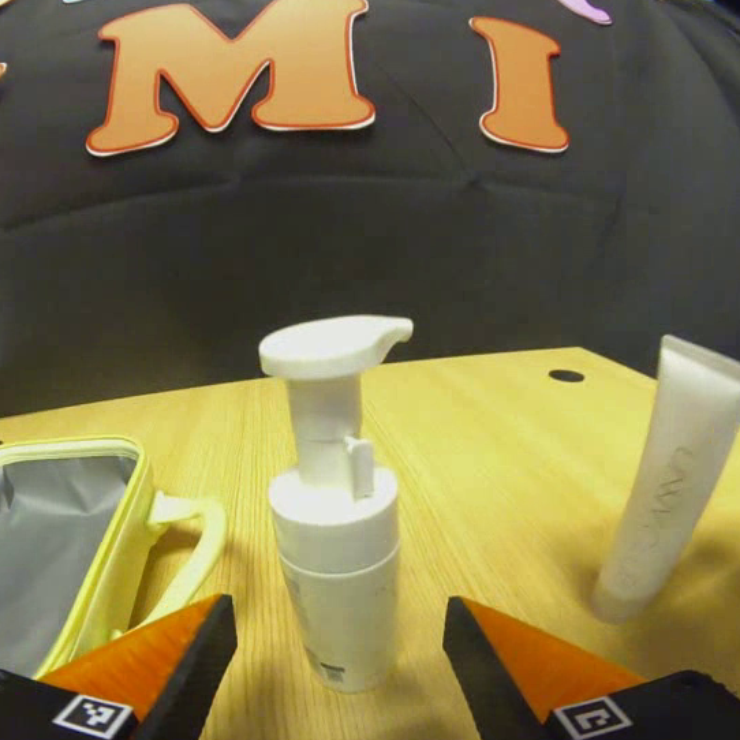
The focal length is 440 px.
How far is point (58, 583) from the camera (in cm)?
25.8
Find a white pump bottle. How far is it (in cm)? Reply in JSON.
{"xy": [336, 531], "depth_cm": 12.5}
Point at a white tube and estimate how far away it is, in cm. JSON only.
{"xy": [671, 484], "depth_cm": 15.6}
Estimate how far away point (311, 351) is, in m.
0.105
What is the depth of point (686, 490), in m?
0.150
